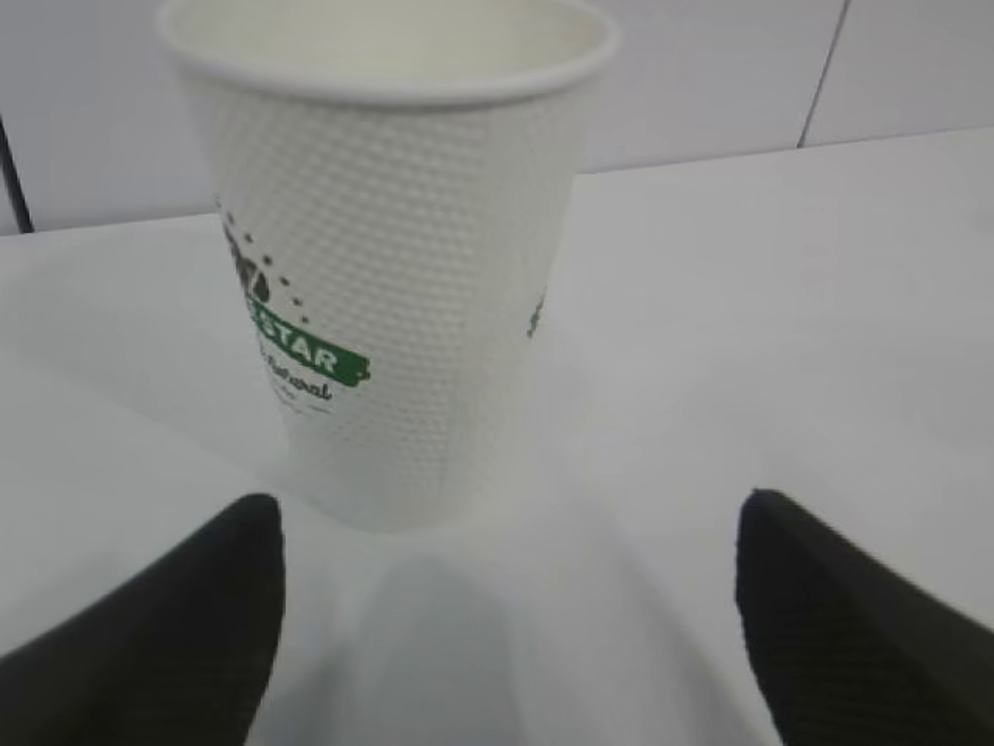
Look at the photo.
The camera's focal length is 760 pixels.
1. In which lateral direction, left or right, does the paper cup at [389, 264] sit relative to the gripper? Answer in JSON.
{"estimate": "left"}
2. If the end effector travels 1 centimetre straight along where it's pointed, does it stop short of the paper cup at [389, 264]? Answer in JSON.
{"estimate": true}
